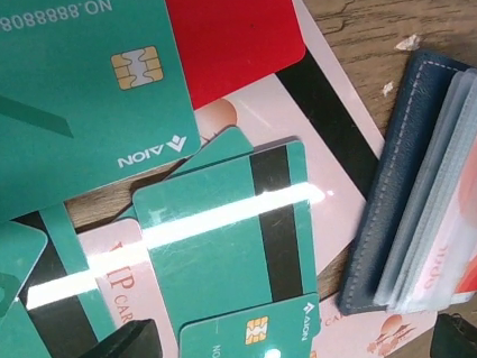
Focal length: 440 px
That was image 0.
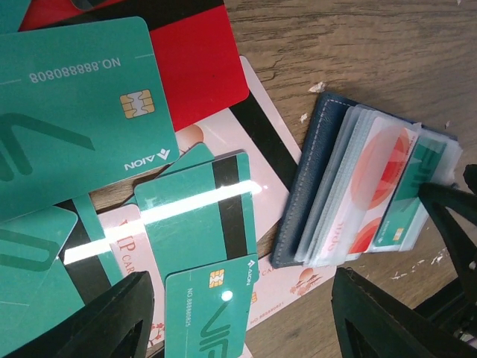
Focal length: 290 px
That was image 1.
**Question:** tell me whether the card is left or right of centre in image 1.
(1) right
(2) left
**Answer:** (2) left

